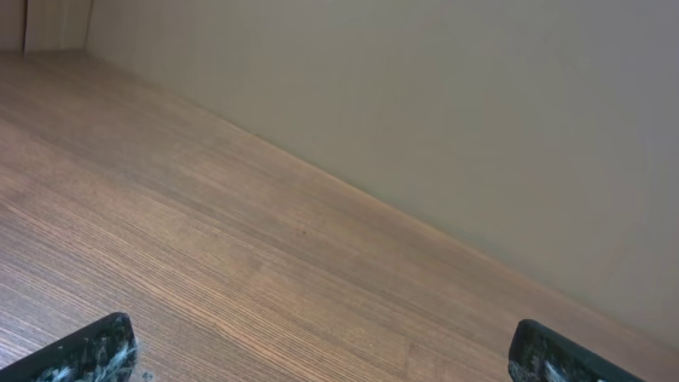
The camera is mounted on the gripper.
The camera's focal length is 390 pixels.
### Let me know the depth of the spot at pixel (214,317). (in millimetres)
Around 303 millimetres.

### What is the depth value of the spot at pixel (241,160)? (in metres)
Around 0.546 metres.

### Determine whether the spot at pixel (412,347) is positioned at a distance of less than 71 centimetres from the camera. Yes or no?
Yes.

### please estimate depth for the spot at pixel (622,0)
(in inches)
Around 19.4 inches.

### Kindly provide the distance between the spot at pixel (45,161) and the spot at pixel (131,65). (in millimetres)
Around 342 millimetres.

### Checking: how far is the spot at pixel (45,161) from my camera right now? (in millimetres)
Around 368 millimetres.

